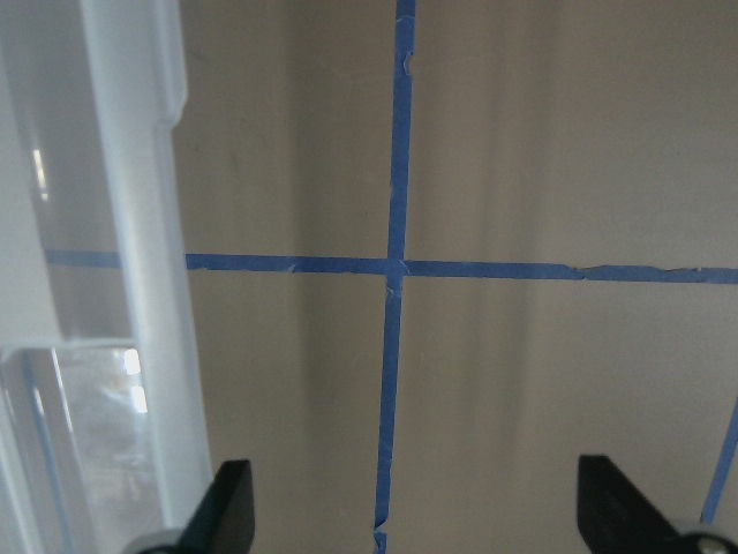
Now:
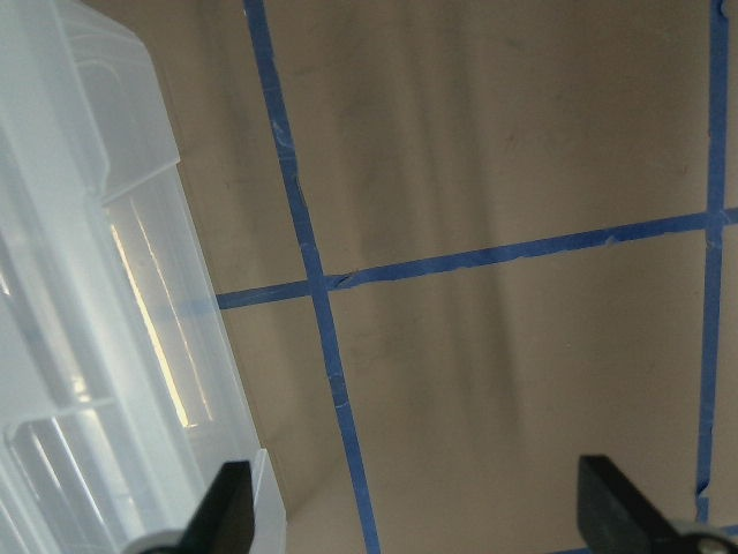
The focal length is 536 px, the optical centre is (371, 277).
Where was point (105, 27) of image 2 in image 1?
out of view
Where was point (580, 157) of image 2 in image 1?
[264, 182]
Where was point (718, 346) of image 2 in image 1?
[397, 391]
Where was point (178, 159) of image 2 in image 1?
out of view
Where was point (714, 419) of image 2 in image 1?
[392, 460]
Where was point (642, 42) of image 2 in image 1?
[327, 82]
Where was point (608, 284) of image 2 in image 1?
[290, 311]
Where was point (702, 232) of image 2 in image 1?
[383, 278]
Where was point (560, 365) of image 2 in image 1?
[242, 381]
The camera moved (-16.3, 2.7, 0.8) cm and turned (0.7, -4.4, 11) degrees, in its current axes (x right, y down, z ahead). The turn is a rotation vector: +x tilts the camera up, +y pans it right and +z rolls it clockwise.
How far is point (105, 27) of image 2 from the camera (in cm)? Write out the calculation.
Same point in image 1: out of view, so can't triangulate
Depth ~ 27.2 cm
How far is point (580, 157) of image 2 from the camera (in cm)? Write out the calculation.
Same point in image 1: (264, 182)
Lens distortion: small
With the camera's turn undone = (264, 182) rotated by (-0.7, 4.4, -11) degrees = (291, 208)
Shift in x = 291 - 580 = -289 px
Pixels from centre = 291 - 371 = -80 px
Depth = (focal length * move right - pixels from centre * move ahead) / shift = (536 * (-16.3) - (-80) * 0.8) / (-289) = (-8736.8 - (-64)) / (-289) = -8672.8 / (-289) = 30.0 cm
